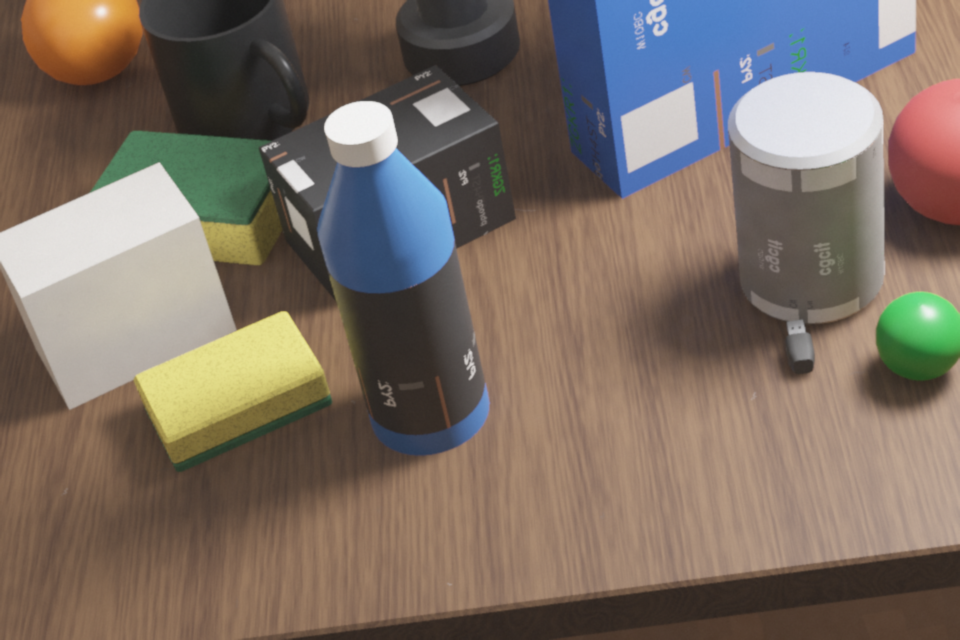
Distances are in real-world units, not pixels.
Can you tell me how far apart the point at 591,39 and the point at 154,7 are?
29.5cm

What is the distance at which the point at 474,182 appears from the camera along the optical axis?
1.024 meters

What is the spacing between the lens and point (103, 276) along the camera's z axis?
96.1 centimetres

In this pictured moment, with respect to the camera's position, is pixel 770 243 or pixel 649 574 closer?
pixel 649 574

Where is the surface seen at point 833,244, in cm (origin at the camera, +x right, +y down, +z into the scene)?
(17.3, -3.7, 91.9)

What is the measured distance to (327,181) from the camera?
994 mm

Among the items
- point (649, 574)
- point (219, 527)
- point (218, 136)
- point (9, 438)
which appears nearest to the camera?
point (649, 574)

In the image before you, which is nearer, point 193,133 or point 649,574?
point 649,574

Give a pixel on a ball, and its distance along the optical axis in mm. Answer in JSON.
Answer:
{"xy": [919, 336], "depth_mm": 892}

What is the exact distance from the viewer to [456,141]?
1.002 meters

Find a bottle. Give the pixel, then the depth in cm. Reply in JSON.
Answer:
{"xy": [399, 289], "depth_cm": 86.0}

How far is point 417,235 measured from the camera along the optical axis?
84.9cm

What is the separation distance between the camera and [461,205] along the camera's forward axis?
3.376 ft

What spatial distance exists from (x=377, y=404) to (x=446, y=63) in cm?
29.6

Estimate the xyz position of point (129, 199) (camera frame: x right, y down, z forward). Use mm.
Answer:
(-184, -63, 989)

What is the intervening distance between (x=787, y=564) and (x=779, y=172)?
0.185 m

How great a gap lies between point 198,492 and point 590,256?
0.249 metres

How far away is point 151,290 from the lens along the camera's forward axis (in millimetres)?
981

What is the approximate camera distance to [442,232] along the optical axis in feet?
2.823
